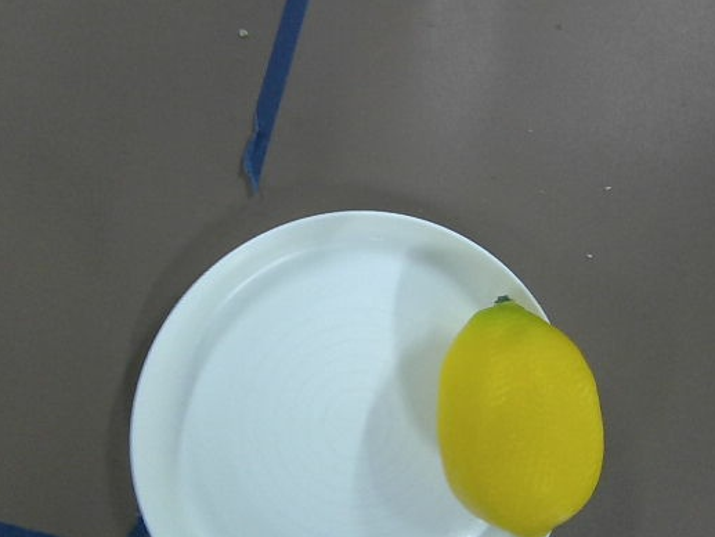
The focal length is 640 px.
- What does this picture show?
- A yellow lemon at the right side of a round white plate on a grey-brown surface marked with strips of blue tape.
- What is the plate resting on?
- A grey-brown surface
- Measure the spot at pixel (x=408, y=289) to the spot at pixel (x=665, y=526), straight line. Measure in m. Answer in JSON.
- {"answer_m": 0.172}
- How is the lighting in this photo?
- Fairly dim, with soft shadows
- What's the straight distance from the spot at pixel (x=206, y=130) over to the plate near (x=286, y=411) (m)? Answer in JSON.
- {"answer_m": 0.136}
